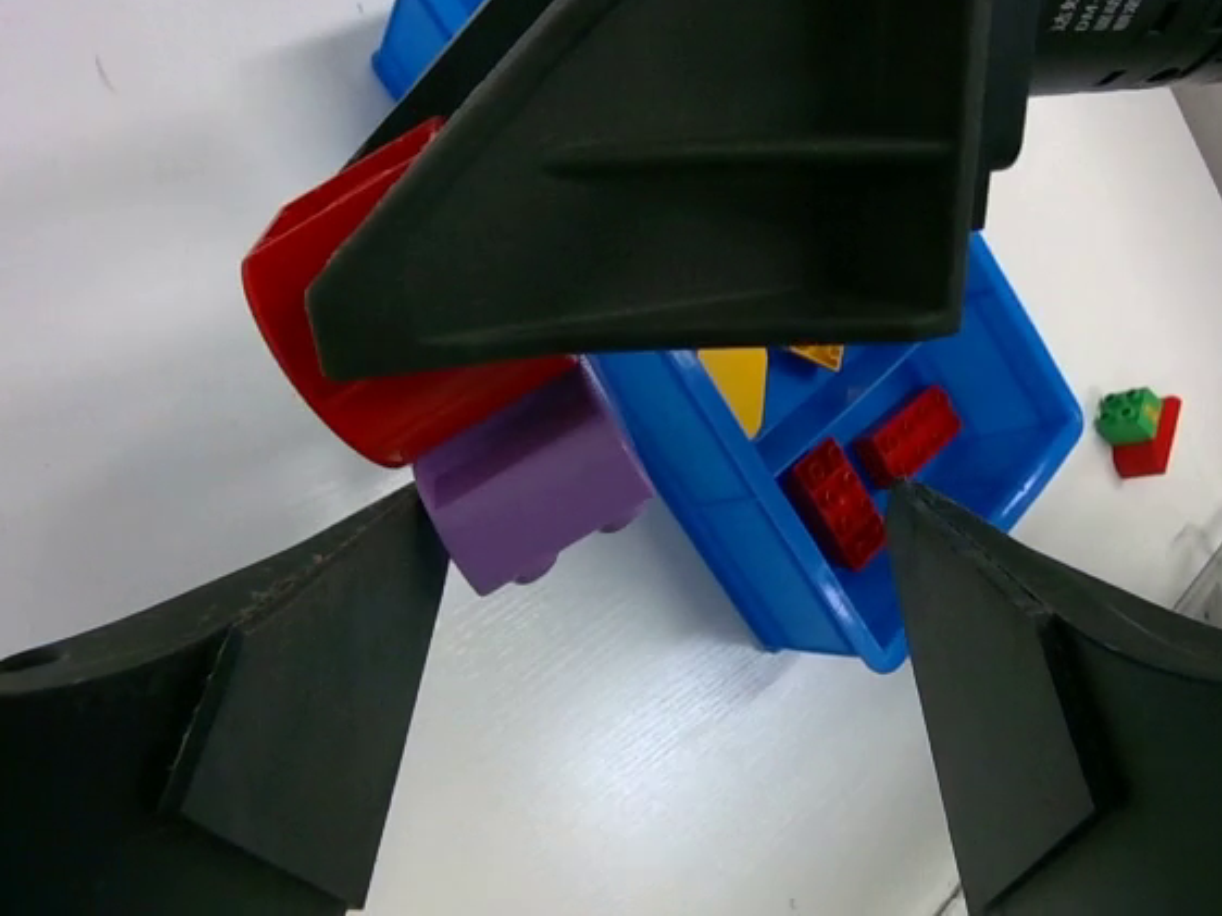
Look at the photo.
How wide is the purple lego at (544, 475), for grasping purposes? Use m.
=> 0.030 meters
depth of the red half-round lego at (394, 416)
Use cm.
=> 12.0 centimeters
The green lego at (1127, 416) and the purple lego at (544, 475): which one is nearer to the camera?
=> the purple lego
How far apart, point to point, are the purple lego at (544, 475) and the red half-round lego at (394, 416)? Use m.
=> 0.023 meters
